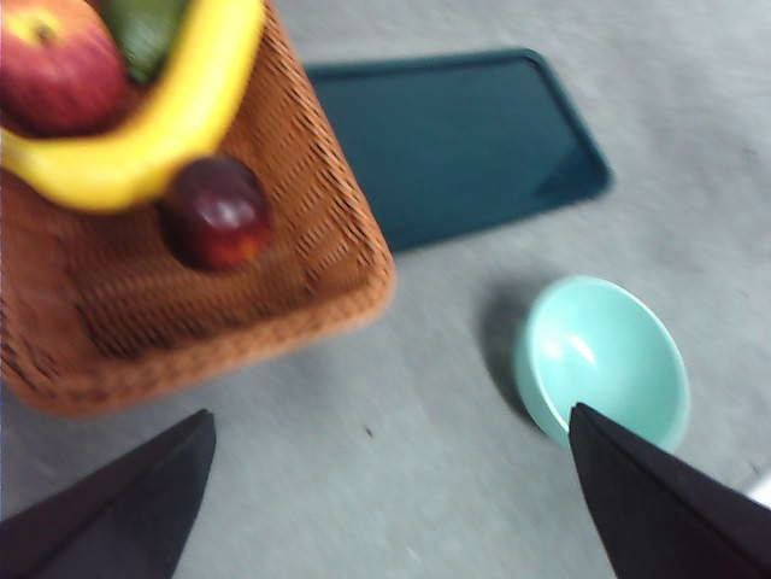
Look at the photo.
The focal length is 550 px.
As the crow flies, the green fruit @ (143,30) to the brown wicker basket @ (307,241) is 6.1 in.
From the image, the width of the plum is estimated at 2.4 in.
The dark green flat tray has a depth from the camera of 17.9 in.
